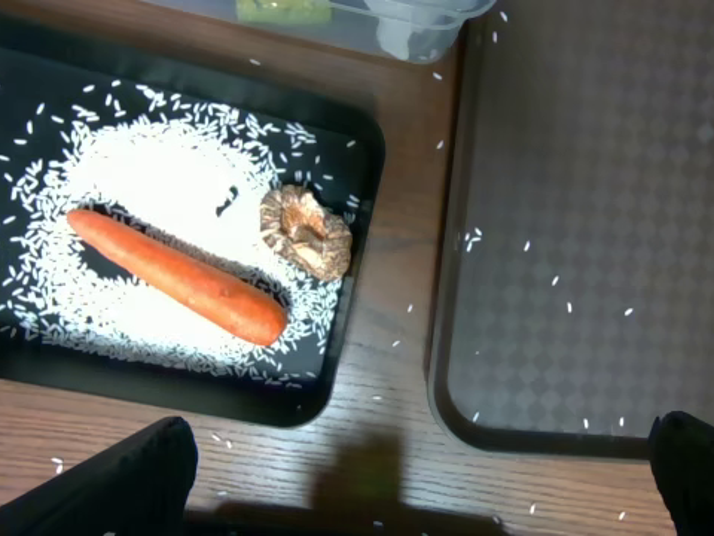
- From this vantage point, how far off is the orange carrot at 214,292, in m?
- ~0.275 m.
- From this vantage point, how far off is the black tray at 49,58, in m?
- ~0.281 m.
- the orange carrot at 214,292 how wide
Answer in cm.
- ~2.5 cm.
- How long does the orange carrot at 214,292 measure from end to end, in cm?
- ~14.1 cm.
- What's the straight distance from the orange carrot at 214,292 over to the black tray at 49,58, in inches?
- ~6.7 in.
